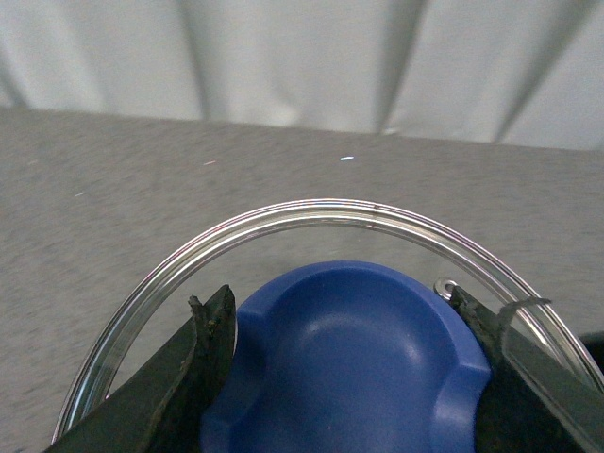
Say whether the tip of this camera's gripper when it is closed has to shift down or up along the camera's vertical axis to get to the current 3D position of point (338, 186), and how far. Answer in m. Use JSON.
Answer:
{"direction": "up", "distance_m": 0.062}

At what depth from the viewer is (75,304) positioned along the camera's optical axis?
0.277 metres

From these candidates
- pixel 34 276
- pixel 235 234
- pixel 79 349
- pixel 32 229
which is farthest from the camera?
pixel 32 229

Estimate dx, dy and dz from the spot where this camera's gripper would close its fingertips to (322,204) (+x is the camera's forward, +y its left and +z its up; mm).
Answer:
(52, 2, 30)

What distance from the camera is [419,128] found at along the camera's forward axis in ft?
1.287

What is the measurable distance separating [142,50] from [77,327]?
0.254 metres

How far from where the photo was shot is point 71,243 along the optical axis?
31.0 centimetres

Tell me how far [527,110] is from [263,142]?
262mm

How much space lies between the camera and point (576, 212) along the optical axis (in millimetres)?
344

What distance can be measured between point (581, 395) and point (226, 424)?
0.210ft

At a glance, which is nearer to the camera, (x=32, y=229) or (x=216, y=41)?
(x=32, y=229)

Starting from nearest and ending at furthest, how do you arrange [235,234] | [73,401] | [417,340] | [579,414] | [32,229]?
[579,414], [417,340], [73,401], [235,234], [32,229]

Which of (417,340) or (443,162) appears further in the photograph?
(443,162)

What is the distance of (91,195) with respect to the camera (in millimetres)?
342

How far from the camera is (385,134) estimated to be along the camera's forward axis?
1.321 ft

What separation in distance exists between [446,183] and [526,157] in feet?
0.336

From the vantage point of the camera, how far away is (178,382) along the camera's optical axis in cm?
6.6

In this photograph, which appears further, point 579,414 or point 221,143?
point 221,143

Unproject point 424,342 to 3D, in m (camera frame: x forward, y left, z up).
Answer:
(0.086, -0.028, -0.025)

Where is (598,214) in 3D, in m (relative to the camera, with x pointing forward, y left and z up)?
(0.343, -0.274, 0.016)

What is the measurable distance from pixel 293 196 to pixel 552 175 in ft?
0.856

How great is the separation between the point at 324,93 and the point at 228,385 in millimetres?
339

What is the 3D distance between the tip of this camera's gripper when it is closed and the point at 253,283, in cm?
19.6

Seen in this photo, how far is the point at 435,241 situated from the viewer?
0.476 feet

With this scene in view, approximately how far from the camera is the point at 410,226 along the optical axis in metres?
0.150

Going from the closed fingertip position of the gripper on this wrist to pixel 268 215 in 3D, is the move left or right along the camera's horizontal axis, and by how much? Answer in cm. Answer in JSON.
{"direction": "left", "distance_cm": 2.4}

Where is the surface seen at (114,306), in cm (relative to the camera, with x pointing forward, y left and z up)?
(27.6, 13.8, -5.4)
